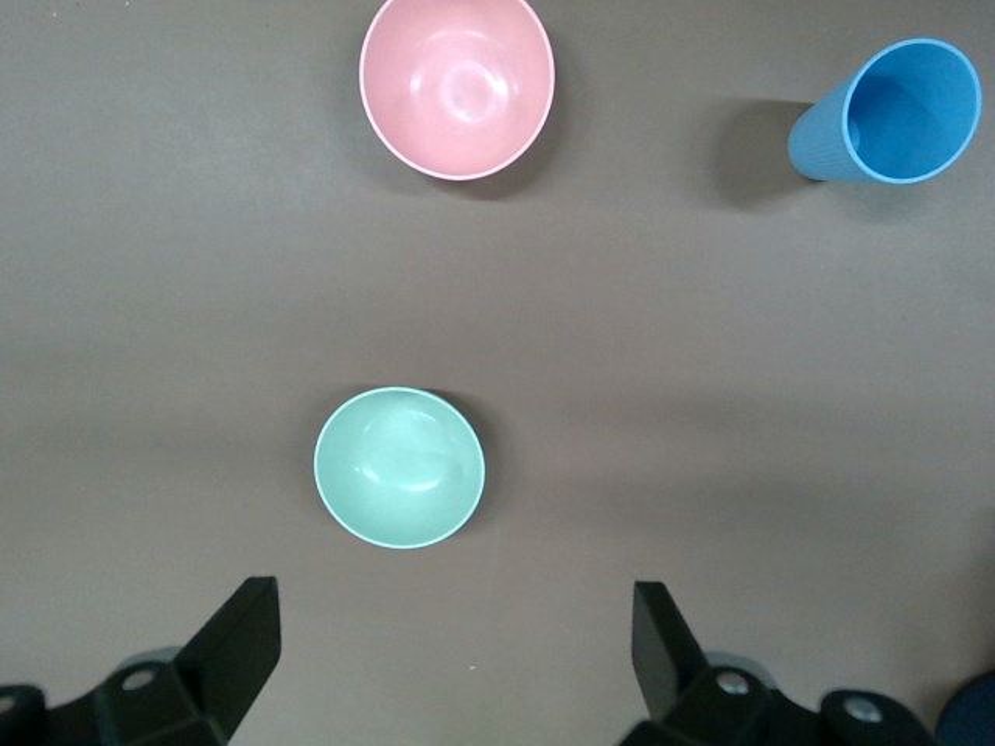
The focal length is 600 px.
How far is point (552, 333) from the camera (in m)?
0.505
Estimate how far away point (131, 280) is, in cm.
50.1
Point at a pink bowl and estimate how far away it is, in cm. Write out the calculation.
Pixel: (454, 70)
Edges: (361, 90), (552, 90)
Size in pixels = 552 - 361 = 191 px
Physical size ~ 13.5 cm
Depth = focal length * physical size / size in pixels = 600 * 13.5 / 191 = 42.4 cm
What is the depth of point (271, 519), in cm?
54.5
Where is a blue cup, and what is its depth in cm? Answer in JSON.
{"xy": [899, 120], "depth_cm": 42.6}
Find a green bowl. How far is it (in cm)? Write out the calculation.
Pixel: (398, 457)
Edges: (314, 467), (484, 467)
Size in pixels = 484 - 314 = 170 px
Physical size ~ 13.7 cm
Depth = focal length * physical size / size in pixels = 600 * 13.7 / 170 = 48.4 cm
